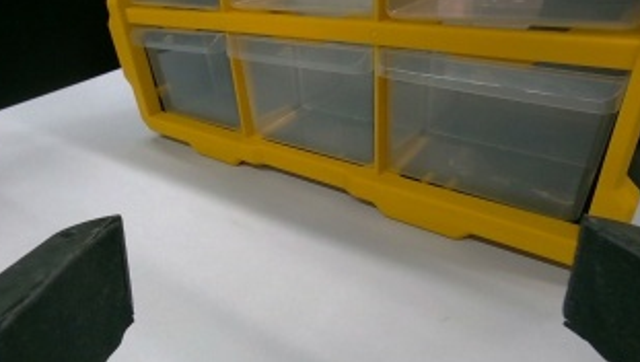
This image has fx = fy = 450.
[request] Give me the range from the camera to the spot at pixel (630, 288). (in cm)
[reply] It's about 7.7 centimeters away.
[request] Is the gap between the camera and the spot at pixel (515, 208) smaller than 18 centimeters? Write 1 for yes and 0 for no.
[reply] 0
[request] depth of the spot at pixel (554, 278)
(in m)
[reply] 0.230 meters from the camera.
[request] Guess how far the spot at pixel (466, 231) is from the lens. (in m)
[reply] Around 0.256 meters.
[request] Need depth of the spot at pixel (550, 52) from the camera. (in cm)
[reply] 19.5 centimeters from the camera.
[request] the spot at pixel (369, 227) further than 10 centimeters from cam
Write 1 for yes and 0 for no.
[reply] 1
